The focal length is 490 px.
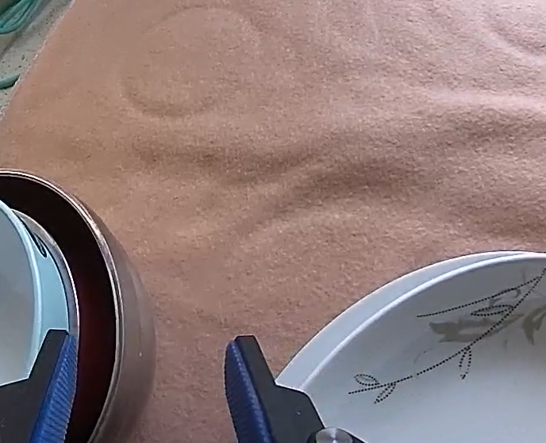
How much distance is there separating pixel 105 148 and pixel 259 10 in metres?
0.13

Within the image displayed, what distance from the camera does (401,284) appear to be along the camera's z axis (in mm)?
177

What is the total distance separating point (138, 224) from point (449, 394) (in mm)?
166

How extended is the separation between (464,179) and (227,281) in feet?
0.39

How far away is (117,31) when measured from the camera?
11.81 inches

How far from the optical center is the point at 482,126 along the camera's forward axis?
221 mm

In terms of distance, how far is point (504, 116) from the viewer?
8.69 inches

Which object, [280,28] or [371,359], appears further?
[280,28]

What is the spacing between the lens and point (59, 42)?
30.0cm

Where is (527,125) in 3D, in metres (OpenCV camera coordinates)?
(0.129, -0.045, 0.217)

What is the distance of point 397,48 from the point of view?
252mm

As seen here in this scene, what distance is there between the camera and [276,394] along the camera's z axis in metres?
0.10

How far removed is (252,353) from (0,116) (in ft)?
0.85

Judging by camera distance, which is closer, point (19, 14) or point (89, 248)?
point (89, 248)

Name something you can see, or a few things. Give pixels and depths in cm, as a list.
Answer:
- stacked white plates (538, 435): 14.9 cm

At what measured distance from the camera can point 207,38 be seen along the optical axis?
282 millimetres

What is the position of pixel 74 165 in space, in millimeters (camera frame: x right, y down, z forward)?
(-113, -33, 263)

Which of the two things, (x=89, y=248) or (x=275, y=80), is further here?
(x=275, y=80)
